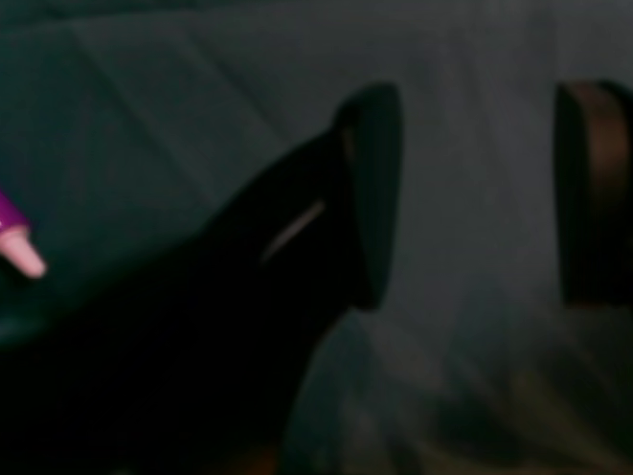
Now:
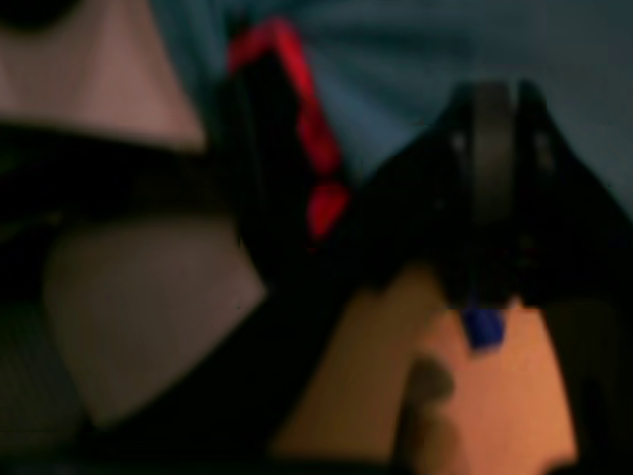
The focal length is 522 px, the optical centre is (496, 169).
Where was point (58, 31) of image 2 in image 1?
out of view
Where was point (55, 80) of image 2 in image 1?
out of view
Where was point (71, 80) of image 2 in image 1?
out of view
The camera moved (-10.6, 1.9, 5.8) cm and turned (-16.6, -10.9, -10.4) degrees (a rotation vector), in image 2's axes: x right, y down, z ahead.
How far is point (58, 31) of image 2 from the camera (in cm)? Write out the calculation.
In image 1: out of view, so can't triangulate
Estimated depth ≈ 22.4 cm
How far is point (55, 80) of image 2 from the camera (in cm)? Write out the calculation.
In image 1: out of view, so can't triangulate
Estimated depth ≈ 23.5 cm
